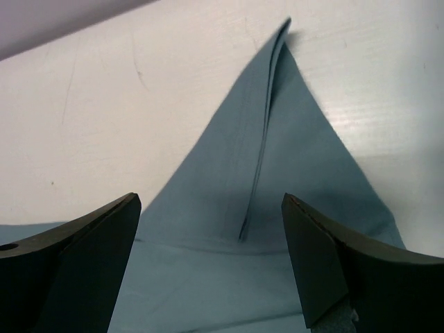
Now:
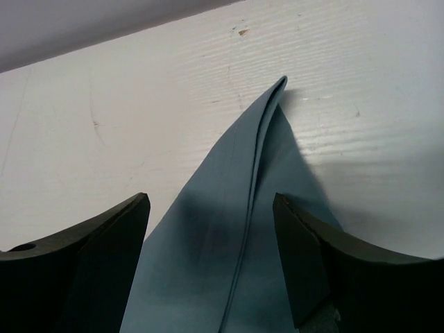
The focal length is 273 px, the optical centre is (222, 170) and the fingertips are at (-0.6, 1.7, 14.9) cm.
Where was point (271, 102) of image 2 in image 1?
[277, 44]
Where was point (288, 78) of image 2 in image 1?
[292, 20]
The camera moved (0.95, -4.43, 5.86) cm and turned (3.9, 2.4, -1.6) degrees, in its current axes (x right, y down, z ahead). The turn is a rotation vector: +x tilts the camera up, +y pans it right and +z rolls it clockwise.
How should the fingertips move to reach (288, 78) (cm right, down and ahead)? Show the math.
Same point in image 1: (292, 20)
Lens distortion: small, but the shift is too small to rely on once the turn is undone
Depth by eye ≈ 16.7 cm
Right of the camera = (x - centre x) · depth / focal length = (288 - 222) · 16.7 / 273 = 4.0 cm
Down from the camera = (y - centre y) · depth / focal length = (78 - 170) · 16.7 / 273 = -5.6 cm
From the fingertips = (right, down, depth) - fingertips = (4.0, -5.6, 16.7) - (-0.6, 1.7, 14.9) = (4.6, -7.3, 1.8) cm
Between the fingers? no
